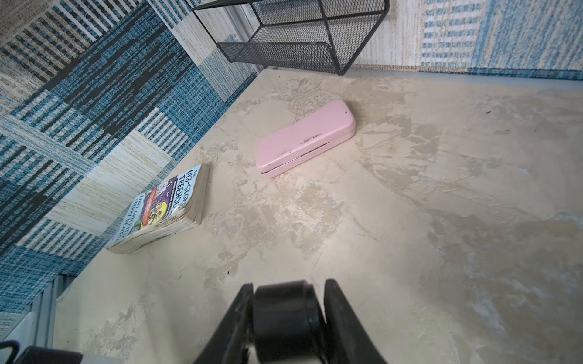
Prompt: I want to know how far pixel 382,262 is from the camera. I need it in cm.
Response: approximately 21.0 cm

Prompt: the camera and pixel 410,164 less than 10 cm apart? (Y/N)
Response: N

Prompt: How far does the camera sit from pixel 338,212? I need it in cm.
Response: approximately 26.0 cm

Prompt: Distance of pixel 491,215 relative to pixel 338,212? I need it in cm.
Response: approximately 14.5 cm

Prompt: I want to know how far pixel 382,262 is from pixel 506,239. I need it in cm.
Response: approximately 10.4 cm

